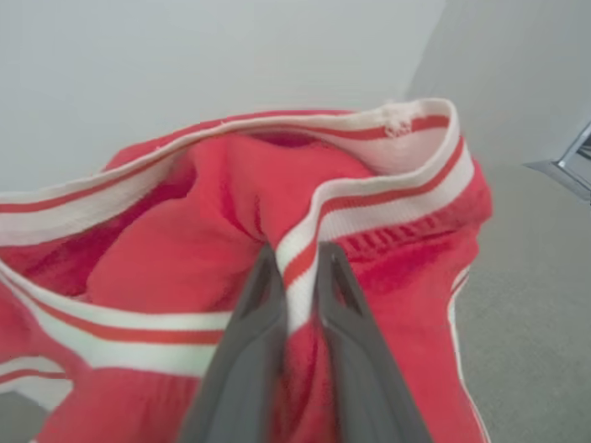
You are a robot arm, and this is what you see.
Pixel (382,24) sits 52.2 cm from the camera.
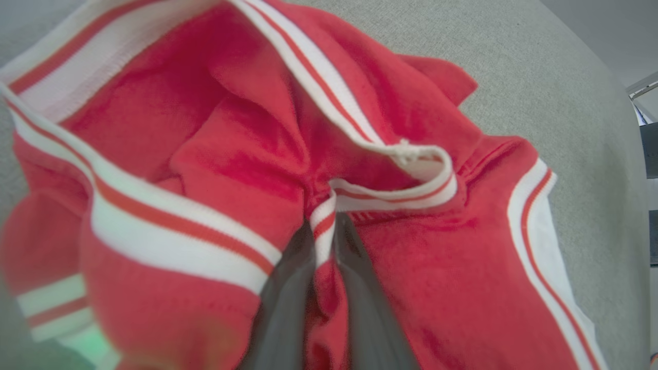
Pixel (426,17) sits 21.0 cm from the camera.
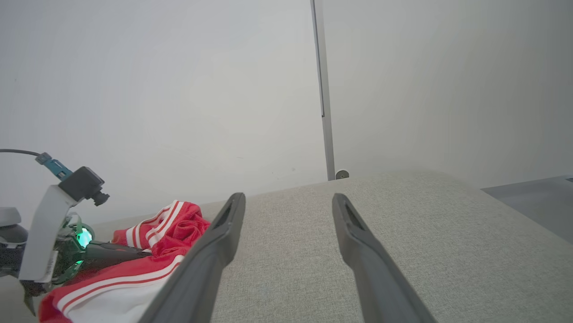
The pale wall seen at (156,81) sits 54.4 cm from the camera.
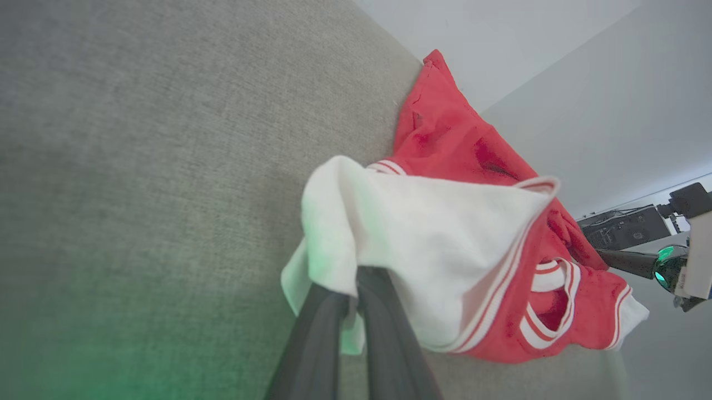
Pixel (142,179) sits 8.3 cm from the camera.
